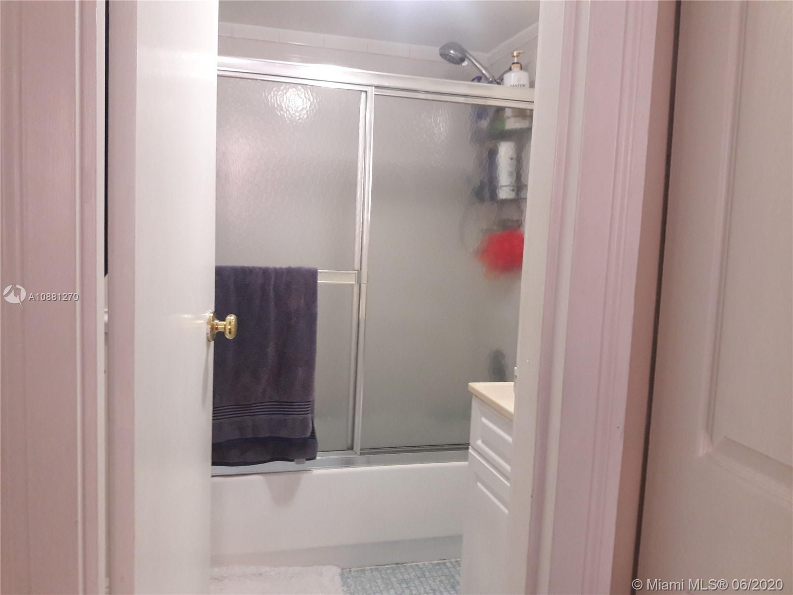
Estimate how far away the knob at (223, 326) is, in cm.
144.8
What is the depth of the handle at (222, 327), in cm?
144.8
